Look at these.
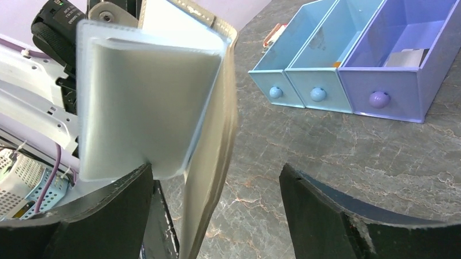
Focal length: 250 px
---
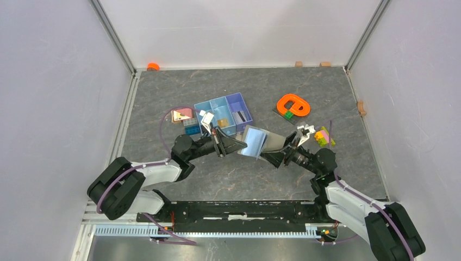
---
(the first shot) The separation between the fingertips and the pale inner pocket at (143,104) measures 5.6 centimetres.
